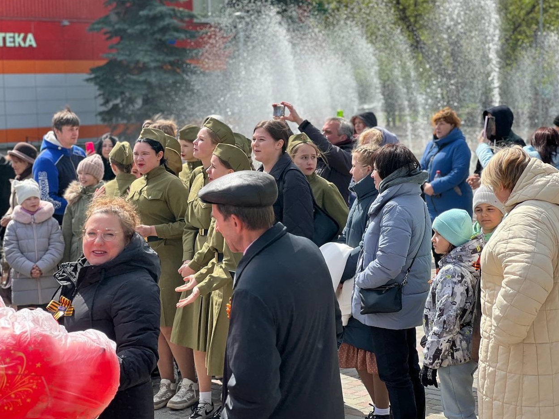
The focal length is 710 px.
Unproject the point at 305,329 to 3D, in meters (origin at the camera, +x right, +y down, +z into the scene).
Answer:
(0.09, 0.43, 2.52)

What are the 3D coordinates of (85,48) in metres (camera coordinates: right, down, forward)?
(-8.09, -6.74, 29.59)

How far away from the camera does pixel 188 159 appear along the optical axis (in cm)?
660

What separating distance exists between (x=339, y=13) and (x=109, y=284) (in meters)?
34.8

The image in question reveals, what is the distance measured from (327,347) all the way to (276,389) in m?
0.31

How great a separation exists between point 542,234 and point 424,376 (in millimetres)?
1339

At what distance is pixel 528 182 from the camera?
11.5ft

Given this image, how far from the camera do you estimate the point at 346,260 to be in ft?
15.8

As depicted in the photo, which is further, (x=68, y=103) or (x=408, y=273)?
(x=68, y=103)

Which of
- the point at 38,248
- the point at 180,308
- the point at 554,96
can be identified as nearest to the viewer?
the point at 180,308

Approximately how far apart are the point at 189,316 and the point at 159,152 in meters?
1.38

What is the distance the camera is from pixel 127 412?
10.8 feet

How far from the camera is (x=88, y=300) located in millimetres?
3288

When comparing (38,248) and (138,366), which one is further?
(38,248)

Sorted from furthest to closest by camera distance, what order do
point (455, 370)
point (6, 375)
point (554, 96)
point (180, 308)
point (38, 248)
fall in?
point (554, 96) > point (38, 248) > point (180, 308) > point (455, 370) > point (6, 375)

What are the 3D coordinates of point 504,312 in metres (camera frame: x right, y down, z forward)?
(1.07, 0.49, 3.36)

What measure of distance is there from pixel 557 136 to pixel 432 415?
306 centimetres

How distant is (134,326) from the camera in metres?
3.20

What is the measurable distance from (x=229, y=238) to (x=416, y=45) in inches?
1348

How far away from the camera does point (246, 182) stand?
2.58 metres

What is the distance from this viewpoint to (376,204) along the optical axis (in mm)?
4497

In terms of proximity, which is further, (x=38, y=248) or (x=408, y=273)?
(x=38, y=248)

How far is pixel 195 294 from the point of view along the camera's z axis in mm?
4007
